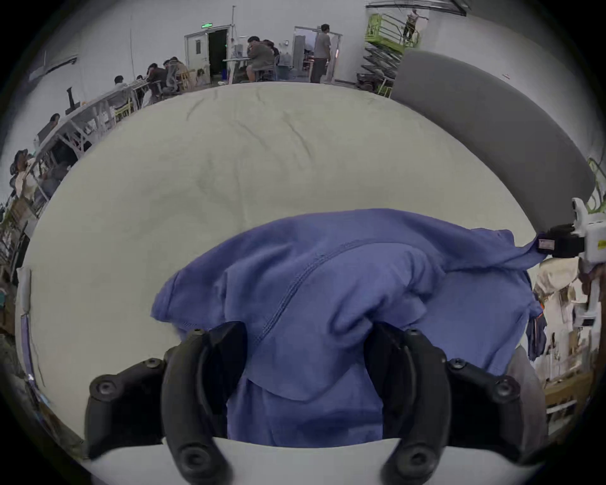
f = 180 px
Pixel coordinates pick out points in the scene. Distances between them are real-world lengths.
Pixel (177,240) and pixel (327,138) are 31.2 centimetres apart.
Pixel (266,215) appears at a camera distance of 18.6 centimetres.
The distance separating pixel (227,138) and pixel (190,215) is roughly 20.0 centimetres.
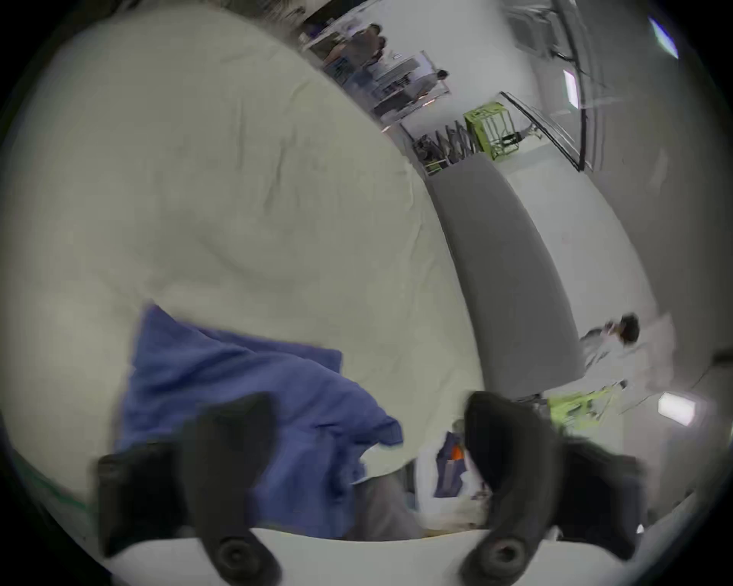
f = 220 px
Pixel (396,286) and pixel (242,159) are 41.2 centimetres apart.
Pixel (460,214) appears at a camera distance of 117.4 centimetres.
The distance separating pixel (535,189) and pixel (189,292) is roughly 856.6 centimetres.
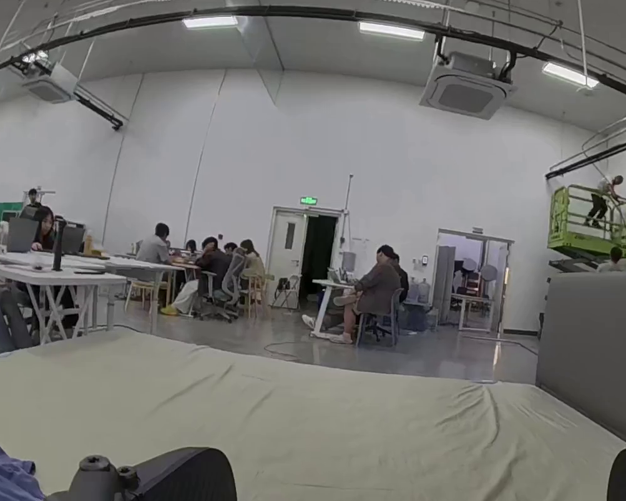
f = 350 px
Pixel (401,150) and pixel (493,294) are 376.7 centimetres apart.
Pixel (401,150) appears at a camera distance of 731.5 centimetres.
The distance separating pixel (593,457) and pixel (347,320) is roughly 386.3 centimetres.
